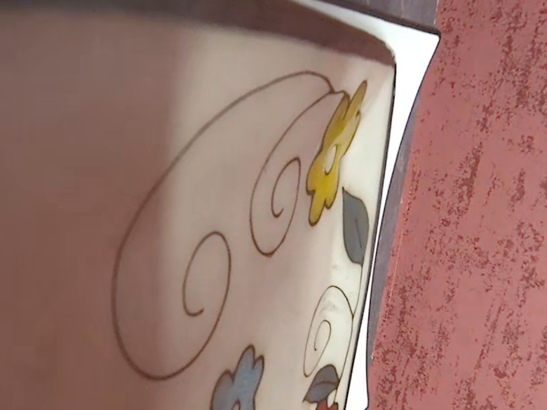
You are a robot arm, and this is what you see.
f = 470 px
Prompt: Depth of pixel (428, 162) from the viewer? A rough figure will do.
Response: 44 centimeters.

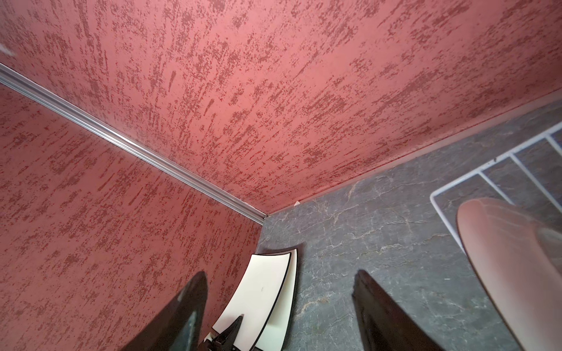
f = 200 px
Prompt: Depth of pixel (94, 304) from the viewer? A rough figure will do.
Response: 50 centimeters.

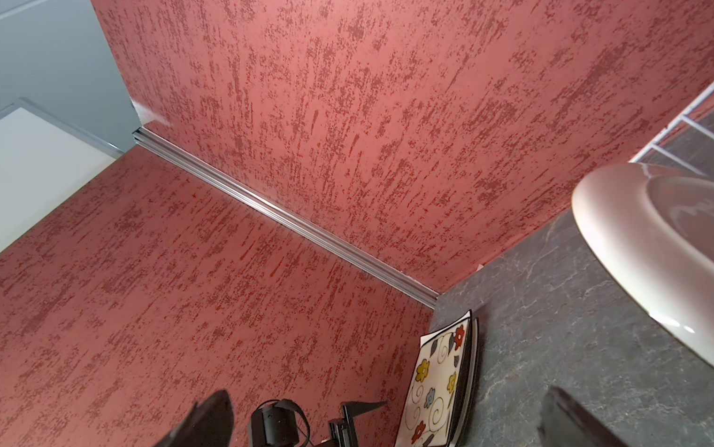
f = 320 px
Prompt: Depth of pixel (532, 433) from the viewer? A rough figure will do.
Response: 37 centimeters.

